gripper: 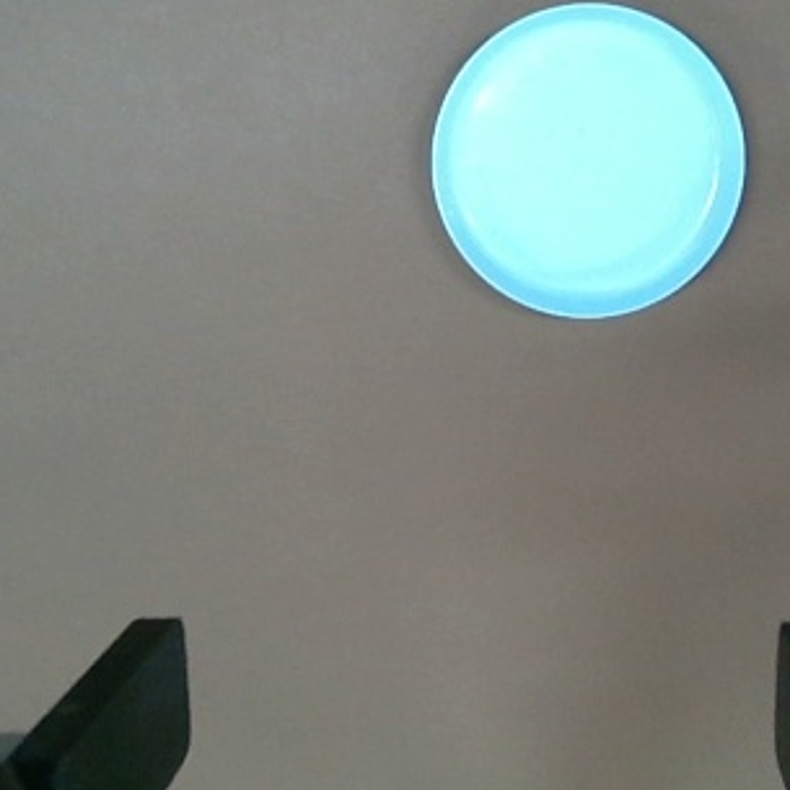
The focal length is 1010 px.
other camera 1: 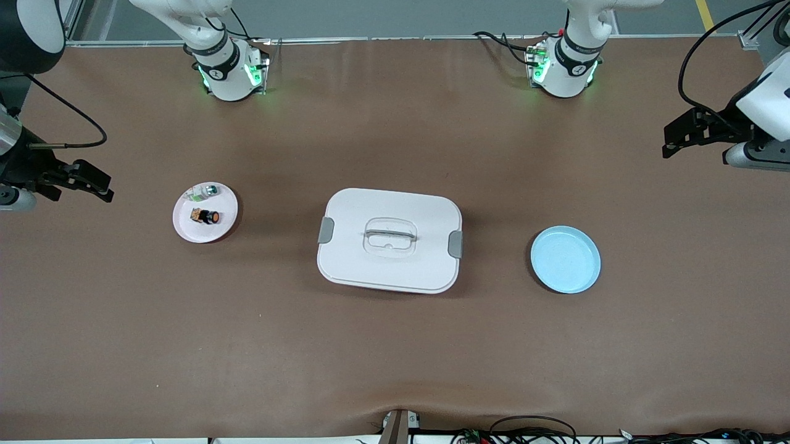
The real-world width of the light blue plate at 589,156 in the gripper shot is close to 0.19 meters.
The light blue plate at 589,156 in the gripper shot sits 0.61 meters from the camera.
